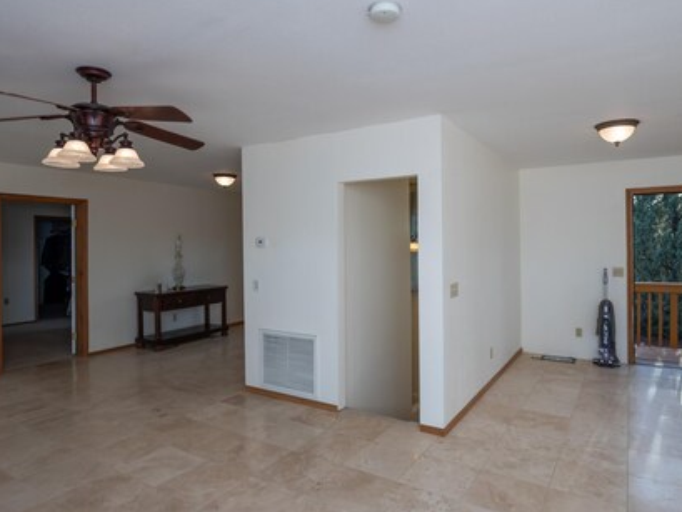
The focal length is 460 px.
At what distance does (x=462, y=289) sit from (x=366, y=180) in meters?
1.25

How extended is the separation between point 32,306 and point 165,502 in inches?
331

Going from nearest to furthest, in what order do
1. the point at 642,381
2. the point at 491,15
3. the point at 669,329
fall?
the point at 491,15
the point at 642,381
the point at 669,329

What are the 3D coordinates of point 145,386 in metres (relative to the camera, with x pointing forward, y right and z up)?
(4.96, -2.10, -1.42)

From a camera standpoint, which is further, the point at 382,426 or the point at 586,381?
the point at 586,381

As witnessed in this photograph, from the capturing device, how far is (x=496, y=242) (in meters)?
4.92

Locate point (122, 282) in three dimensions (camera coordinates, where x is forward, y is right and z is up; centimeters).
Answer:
(684, -319, -41)

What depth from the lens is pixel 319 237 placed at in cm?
420

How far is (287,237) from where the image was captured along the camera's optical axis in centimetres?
442

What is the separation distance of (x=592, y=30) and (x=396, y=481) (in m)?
2.69

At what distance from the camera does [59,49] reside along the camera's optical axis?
7.98 feet

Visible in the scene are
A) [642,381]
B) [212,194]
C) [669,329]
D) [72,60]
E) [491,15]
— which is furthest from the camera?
[212,194]

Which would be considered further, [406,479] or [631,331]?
[631,331]

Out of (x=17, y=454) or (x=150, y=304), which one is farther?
(x=150, y=304)

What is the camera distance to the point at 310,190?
4.25m

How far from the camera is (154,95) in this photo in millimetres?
3141

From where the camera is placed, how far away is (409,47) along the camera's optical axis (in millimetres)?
2381

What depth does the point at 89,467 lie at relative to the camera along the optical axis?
3.08m

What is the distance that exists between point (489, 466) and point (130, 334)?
573 cm

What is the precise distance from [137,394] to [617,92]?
4.89 m

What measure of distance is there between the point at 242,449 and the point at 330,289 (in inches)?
59.8

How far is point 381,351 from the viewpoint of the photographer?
4942mm

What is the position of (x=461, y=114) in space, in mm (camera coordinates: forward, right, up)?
(3489, 908, 1053)
